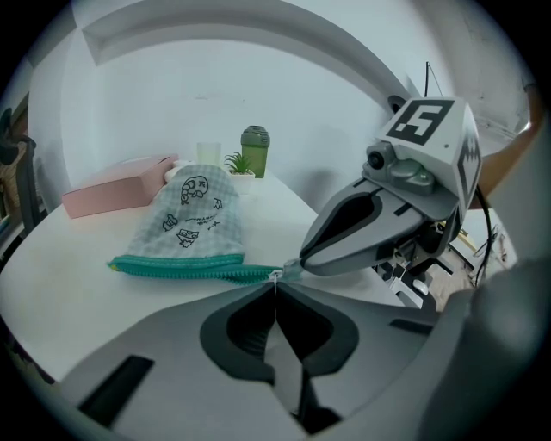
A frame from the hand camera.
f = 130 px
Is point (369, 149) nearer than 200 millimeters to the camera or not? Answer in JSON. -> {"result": true}
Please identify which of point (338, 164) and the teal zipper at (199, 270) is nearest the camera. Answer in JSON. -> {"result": "teal zipper at (199, 270)"}
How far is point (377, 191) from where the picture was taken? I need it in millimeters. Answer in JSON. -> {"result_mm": 103}
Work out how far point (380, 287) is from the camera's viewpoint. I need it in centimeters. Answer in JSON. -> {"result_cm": 12}
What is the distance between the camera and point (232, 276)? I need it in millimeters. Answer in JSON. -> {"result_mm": 105}
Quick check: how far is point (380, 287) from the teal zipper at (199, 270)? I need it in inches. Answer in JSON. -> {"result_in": 8}
